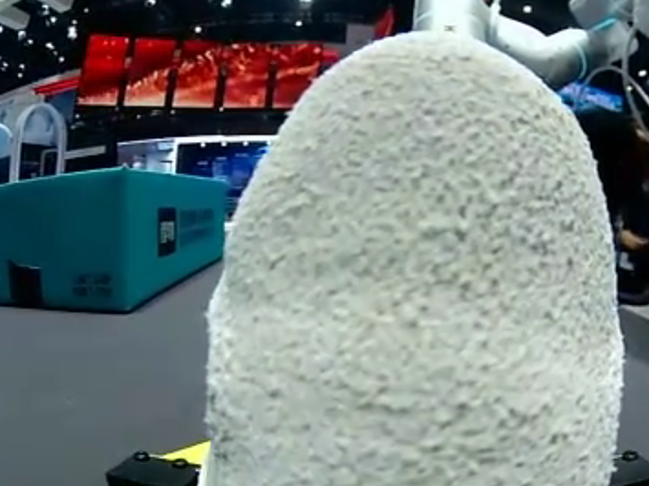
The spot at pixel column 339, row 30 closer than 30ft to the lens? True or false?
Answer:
True
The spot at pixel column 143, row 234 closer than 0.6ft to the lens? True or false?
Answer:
False
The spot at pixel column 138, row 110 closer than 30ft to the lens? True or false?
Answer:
True
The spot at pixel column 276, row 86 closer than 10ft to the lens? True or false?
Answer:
False
